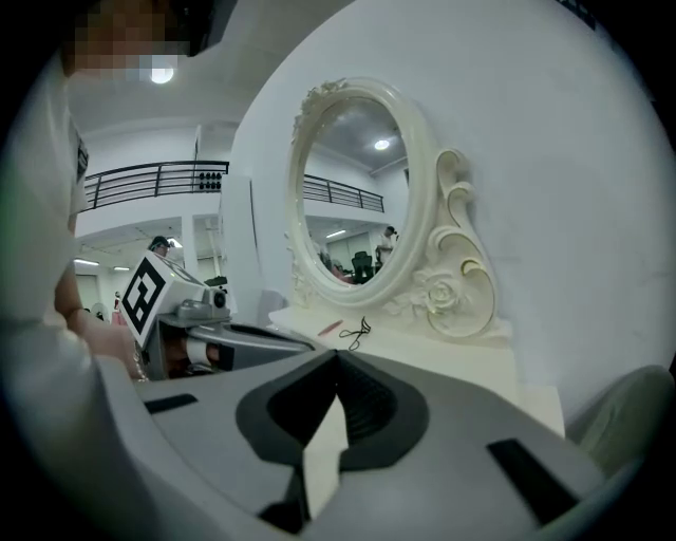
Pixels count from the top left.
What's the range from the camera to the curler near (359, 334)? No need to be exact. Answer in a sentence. In this image, the depth of the curler near (359, 334) is roughly 0.34 meters.
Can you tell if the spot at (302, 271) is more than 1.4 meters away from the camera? no
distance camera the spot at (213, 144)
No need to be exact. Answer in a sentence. In this image, the depth of the spot at (213, 144) is roughly 2.65 meters.
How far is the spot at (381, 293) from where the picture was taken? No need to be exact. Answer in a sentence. From the look of it, the spot at (381, 293) is 0.33 meters from the camera.
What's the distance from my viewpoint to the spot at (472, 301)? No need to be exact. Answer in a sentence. From the viewpoint of this photo, the spot at (472, 301) is 0.21 meters away.
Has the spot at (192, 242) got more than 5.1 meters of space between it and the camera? no
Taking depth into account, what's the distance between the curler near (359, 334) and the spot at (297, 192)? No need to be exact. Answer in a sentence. The straight-line distance between the curler near (359, 334) and the spot at (297, 192) is 0.56 meters.
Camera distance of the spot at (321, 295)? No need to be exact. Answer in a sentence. In camera coordinates, the spot at (321, 295) has a depth of 0.51 meters.
